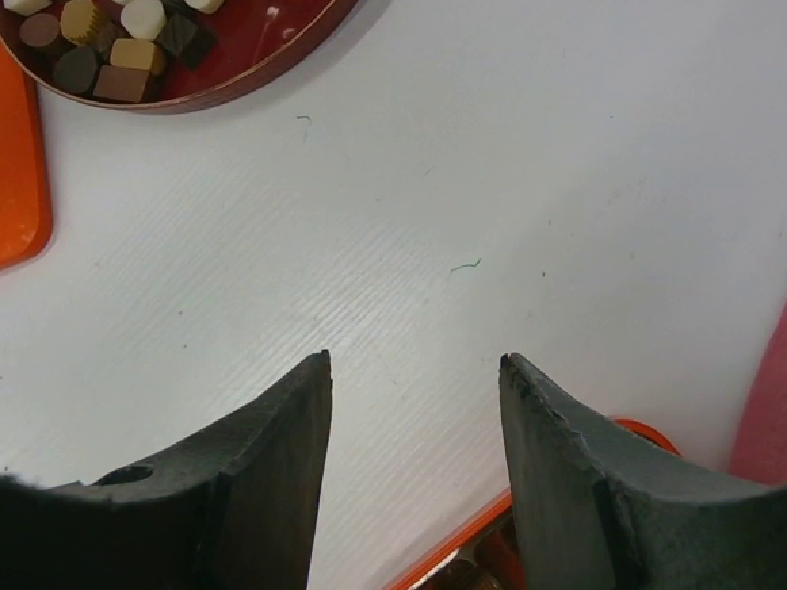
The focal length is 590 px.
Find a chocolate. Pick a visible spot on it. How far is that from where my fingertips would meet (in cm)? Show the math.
Where the fingertips would meet: at (413, 364), depth ≈ 15.0 cm
Chocolate: at (77, 66), depth ≈ 36.8 cm
Ahead = object depth − fingertip depth = 36.8 − 15.0 = 21.8 cm
Right of the fingertips ≈ -21.5 cm
Down from the fingertips ≈ -16.4 cm
Distance = √(ahead² + right² + down²) = √(21.8² + (-21.5)² + (-16.4)²) = 34.7 cm
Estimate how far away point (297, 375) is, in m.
0.123
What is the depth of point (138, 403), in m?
0.342
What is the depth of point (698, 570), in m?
0.050
